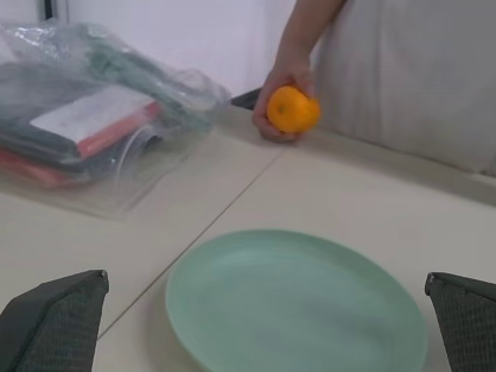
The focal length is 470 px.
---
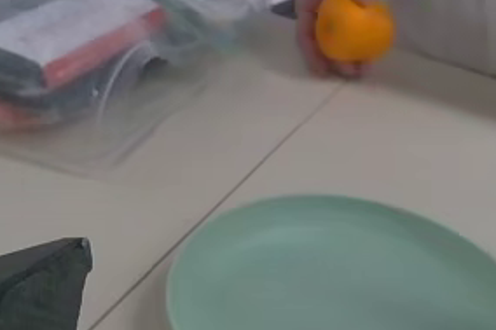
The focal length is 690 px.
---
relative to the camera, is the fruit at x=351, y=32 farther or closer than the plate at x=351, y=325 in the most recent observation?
farther
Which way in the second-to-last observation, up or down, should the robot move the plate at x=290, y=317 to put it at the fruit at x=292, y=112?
up
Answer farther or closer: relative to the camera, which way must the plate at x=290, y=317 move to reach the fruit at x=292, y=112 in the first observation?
farther
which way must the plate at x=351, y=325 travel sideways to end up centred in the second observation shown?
left
